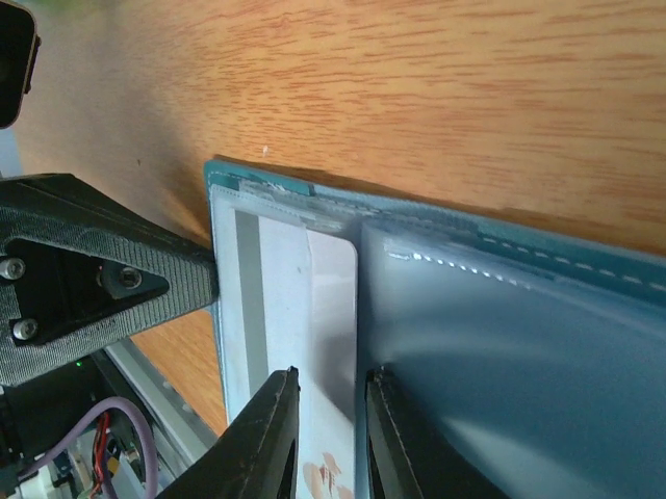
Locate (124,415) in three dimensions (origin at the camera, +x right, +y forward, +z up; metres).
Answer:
(-0.149, 0.295, -0.123)

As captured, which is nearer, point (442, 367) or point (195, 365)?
point (442, 367)

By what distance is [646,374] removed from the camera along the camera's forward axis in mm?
58

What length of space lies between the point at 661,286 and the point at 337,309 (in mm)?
59

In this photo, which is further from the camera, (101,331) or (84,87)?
(84,87)

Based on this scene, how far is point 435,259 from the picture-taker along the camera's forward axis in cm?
7.8

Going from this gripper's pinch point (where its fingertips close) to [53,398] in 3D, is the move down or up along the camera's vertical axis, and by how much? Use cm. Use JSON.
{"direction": "down", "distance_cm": 7.9}

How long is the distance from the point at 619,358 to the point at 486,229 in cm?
2.8

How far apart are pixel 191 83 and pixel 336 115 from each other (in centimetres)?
7.1

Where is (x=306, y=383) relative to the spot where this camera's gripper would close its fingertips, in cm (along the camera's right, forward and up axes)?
(-0.7, 1.1, -0.2)

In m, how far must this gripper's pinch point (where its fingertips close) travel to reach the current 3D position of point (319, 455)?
0.03

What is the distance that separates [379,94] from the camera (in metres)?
0.08

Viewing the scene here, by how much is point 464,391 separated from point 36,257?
13.8 cm

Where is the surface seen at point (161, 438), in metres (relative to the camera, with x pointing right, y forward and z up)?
(-0.112, 0.270, -0.128)

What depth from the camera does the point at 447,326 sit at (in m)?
0.08

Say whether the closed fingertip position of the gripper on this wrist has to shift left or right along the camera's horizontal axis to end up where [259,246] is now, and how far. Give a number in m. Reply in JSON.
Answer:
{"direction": "left", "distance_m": 0.020}

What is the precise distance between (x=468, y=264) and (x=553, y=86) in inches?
1.24

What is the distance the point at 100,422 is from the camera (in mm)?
310

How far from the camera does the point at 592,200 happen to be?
0.06 meters

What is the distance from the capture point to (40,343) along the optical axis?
0.14 metres

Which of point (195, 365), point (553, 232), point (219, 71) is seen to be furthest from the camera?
point (195, 365)

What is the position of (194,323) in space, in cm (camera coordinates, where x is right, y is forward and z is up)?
(-6.2, 18.6, -3.5)

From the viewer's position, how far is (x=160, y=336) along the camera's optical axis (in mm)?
227

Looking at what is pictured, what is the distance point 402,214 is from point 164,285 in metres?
0.09

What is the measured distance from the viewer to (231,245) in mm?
120

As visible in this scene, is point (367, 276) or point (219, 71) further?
point (219, 71)

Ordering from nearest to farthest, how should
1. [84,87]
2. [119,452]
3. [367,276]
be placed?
1. [367,276]
2. [84,87]
3. [119,452]
